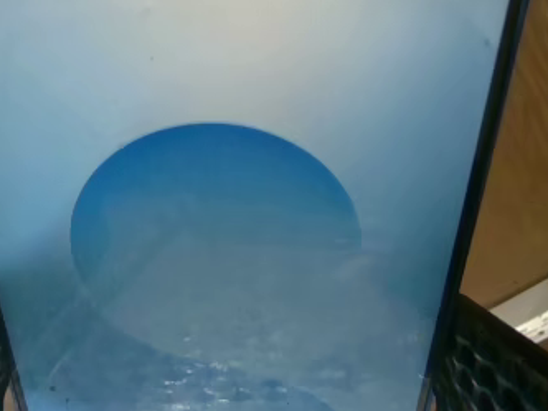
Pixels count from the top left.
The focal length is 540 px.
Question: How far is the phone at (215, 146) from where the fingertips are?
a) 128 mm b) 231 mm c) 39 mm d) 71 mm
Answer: c

